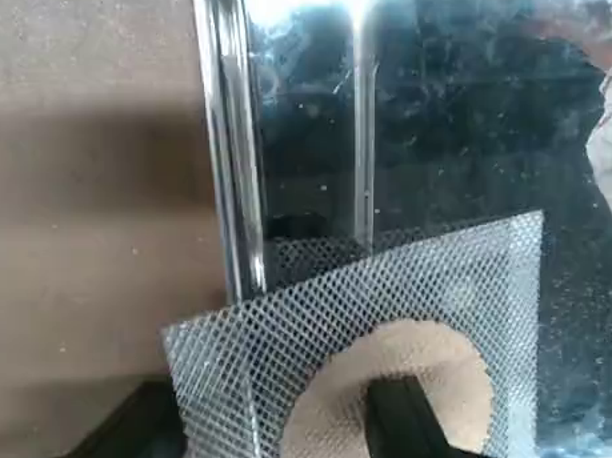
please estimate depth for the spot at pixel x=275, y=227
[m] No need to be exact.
About 0.15 meters.

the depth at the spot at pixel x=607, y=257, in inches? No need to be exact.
About 7 inches.

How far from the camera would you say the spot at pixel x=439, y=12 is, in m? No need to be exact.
Approximately 0.14 meters.

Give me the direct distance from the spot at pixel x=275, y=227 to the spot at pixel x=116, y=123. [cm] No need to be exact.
About 5 centimeters, straight-line.

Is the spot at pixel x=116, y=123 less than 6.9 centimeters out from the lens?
No.

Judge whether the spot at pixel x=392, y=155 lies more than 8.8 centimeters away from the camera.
Yes.

